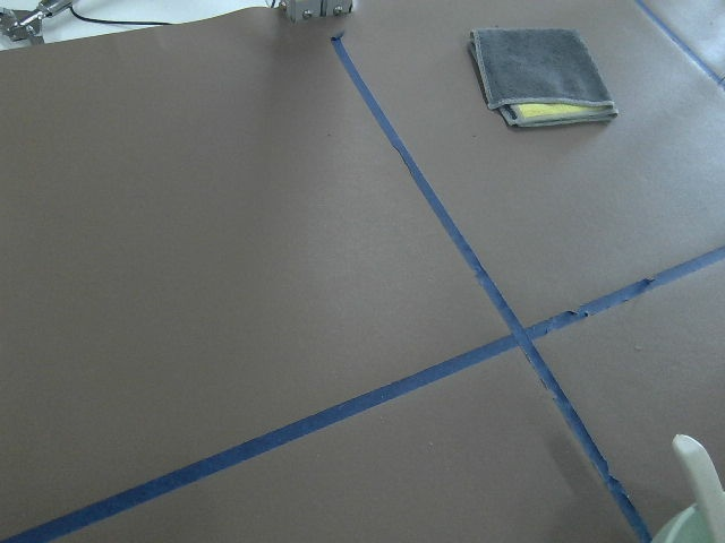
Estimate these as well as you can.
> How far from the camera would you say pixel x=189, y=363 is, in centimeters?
about 33.5 cm
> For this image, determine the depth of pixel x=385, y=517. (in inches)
about 12.0 in
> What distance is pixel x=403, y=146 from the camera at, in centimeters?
about 45.9 cm
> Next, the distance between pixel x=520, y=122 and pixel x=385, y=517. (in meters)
about 0.361 m
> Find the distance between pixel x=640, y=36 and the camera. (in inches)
about 23.7 in
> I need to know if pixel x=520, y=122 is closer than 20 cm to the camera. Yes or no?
no
